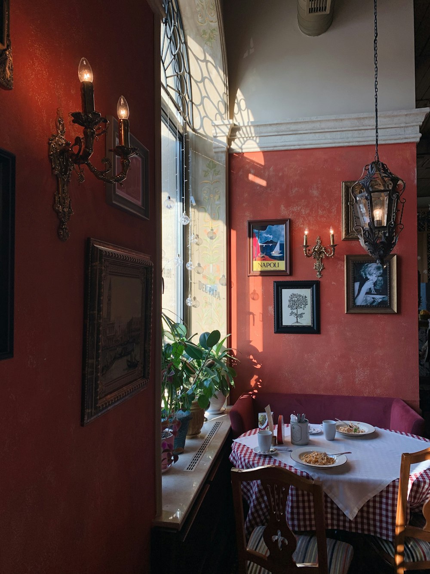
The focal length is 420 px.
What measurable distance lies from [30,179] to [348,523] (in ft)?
7.23

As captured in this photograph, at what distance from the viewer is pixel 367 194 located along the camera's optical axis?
8.05 ft

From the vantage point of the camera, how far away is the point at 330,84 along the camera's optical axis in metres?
3.70

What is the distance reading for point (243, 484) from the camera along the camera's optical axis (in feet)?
8.63

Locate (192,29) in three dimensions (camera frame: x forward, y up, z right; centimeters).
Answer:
(368, 226, -19)

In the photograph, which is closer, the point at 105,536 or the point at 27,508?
the point at 27,508

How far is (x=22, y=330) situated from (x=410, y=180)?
11.2 feet

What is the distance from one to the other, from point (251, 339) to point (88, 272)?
8.73 ft

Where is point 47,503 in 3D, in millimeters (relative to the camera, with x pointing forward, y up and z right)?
(1090, -561, -434)

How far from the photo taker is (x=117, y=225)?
1.53 metres

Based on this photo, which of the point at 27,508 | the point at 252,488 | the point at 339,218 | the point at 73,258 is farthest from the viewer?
the point at 339,218

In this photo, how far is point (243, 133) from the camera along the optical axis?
12.5 ft

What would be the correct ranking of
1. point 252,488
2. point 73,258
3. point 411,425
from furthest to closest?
point 411,425 → point 252,488 → point 73,258

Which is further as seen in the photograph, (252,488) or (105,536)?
(252,488)

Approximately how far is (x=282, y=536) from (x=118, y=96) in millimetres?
1930

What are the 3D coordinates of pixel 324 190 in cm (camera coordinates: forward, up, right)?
(370, 84, 96)

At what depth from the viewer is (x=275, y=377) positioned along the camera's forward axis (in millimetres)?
3740

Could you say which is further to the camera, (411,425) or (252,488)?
(411,425)

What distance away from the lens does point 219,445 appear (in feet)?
9.23

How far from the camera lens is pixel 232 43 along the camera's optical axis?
12.8 feet

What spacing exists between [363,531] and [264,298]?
2023 mm

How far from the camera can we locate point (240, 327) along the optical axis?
383 centimetres

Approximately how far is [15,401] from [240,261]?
9.81ft
